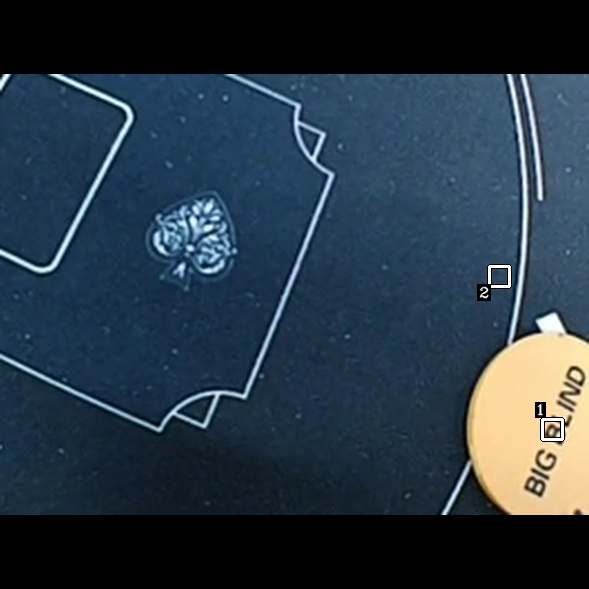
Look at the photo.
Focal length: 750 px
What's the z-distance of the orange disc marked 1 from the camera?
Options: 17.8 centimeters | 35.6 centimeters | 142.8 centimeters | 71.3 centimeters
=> 17.8 centimeters
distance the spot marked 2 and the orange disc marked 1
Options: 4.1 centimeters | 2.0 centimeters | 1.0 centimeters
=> 4.1 centimeters
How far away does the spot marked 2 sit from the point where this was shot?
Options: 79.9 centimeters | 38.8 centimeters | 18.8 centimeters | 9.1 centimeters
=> 18.8 centimeters
